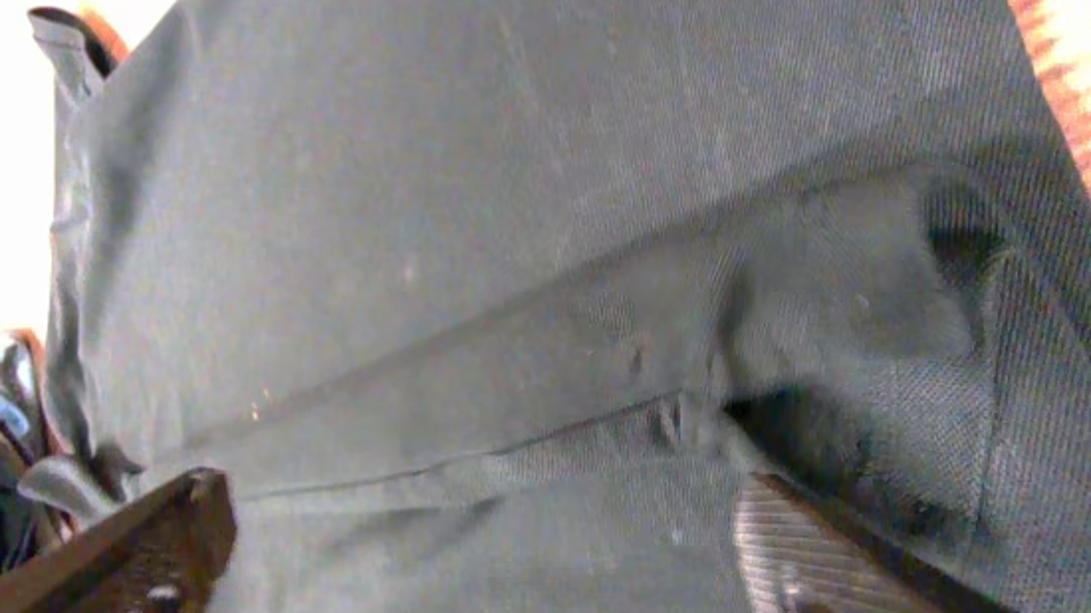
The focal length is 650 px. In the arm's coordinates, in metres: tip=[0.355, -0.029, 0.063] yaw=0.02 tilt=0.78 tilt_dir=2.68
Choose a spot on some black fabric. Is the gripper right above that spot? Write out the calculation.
Black fabric: at (574, 209)
Going straight down, the gripper lands at: (697, 392)
Error right in the image ≈ -0.037 m
Error up in the image ≈ 0.042 m
Image right, in the arm's axes = (cos(yaw), sin(yaw)) = (cos(0.02), sin(0.02)) = (1.000, 0.020)
Image up, in the arm's axes = (-sin(yaw), cos(yaw)) = (-0.020, 1.000)
Move = error right · image right + error up · image up = -0.037 · (1.000, 0.020) + 0.042 · (-0.020, 1.000) = (-0.038, 0.041) m
Target = tip + move = (0.355, -0.029) + (-0.038, 0.041) = (0.317, 0.012) m
Distance to move = √((-0.038)² + 0.041²) = 0.056 m
Lined up (within 0.02 m)? 0.056 ≥ 0.02, so no
